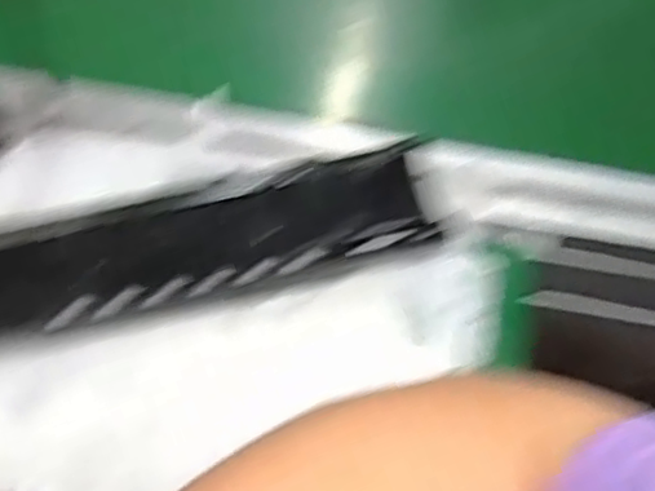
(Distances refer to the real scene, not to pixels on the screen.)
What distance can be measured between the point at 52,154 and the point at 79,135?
0.019m

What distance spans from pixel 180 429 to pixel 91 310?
0.071 m

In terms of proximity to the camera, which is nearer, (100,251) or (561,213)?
(100,251)

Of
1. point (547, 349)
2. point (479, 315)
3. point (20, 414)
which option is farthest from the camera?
point (547, 349)

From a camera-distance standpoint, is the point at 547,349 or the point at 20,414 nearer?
the point at 20,414

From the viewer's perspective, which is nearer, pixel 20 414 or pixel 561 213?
pixel 20 414

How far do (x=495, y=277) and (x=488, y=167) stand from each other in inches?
2.93

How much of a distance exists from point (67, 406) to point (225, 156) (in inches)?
6.06

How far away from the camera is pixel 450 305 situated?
1.238ft

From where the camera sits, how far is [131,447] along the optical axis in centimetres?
34.1

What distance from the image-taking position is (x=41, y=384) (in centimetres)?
35.2

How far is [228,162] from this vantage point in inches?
16.97

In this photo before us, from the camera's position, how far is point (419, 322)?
374 millimetres

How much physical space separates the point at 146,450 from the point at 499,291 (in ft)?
0.561

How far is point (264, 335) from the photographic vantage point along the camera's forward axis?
1.229 feet

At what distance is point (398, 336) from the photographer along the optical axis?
37.2 cm

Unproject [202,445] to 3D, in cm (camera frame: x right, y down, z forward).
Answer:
(-5.2, 8.4, 34.7)

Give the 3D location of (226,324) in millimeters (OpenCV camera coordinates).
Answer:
(-46, 36, 378)

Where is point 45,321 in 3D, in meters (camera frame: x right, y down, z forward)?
(-0.126, 0.034, 0.368)

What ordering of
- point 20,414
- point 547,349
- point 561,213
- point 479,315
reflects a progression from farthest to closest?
1. point 547,349
2. point 561,213
3. point 479,315
4. point 20,414

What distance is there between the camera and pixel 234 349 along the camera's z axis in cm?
37.2

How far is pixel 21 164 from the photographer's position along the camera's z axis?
0.423m

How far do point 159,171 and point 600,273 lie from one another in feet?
0.772
